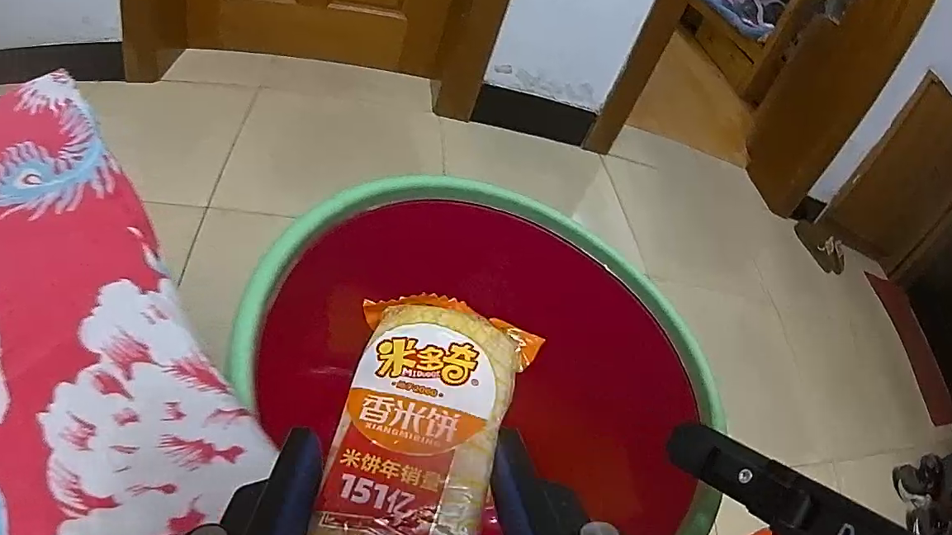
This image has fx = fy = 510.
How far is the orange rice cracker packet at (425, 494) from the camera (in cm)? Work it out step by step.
Real size ≈ 3.8 cm
Edges: (323, 467), (484, 510)
Apparent size = √((484 - 323)² + (510 - 467)²) = 167 px
Depth = focal length · real size / apparent size = 510 · 3.8 / 167 = 11.6 cm
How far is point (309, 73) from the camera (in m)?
1.32
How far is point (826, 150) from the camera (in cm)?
128.0
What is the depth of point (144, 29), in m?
1.05
